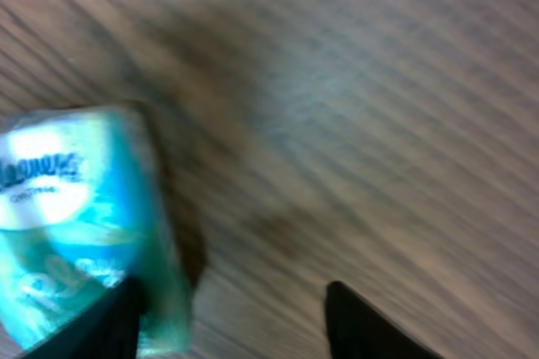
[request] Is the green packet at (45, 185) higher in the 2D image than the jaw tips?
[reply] Yes.
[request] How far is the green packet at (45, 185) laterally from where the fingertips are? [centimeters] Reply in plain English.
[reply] Around 5.0 centimeters to the left.
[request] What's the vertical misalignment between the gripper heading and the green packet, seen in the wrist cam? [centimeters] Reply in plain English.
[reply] Target offset 3.5 centimeters up.
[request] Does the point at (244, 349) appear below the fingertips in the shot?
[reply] Yes.
